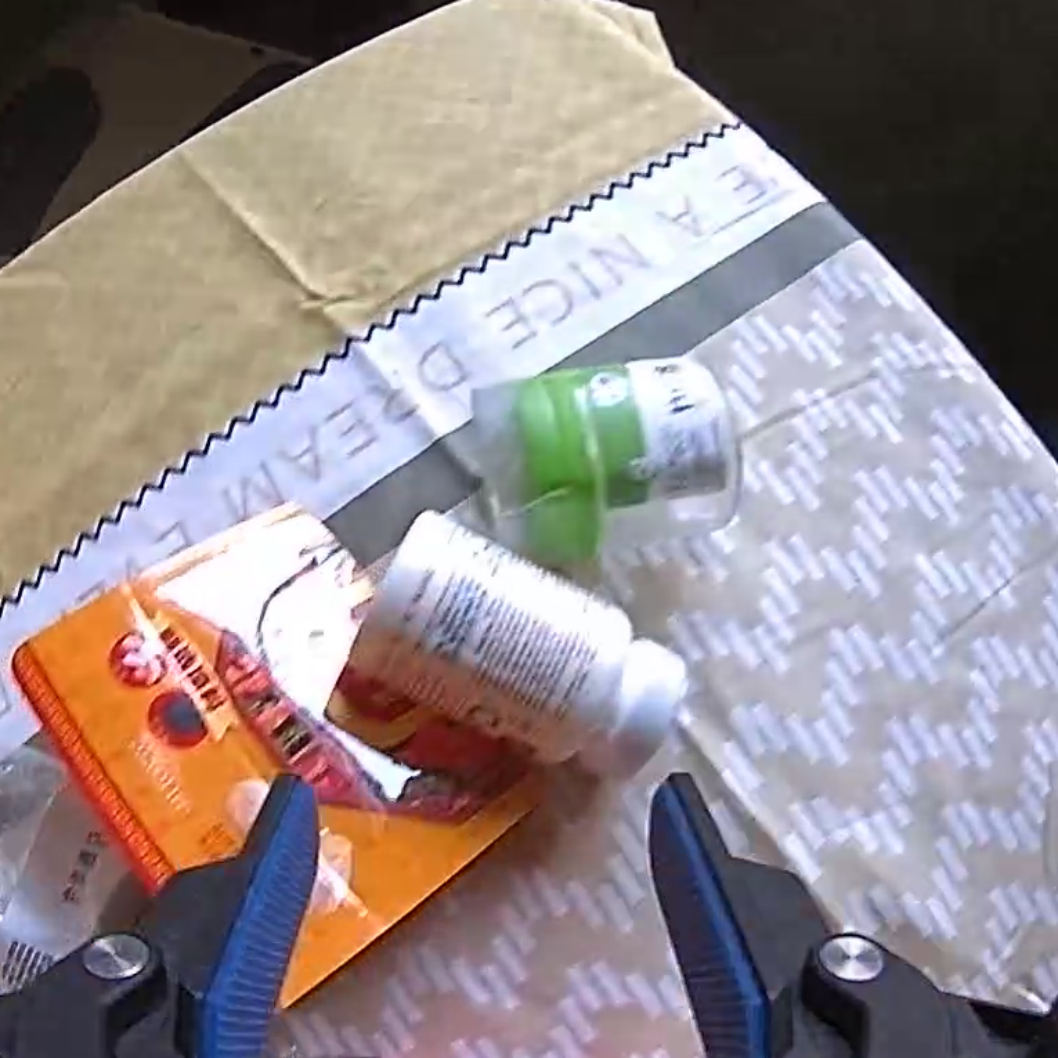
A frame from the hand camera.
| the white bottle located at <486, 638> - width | 4.3 cm |
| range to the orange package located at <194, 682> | 21.6 cm |
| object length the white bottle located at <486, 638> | 8.3 cm |
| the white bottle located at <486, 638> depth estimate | 20.6 cm |
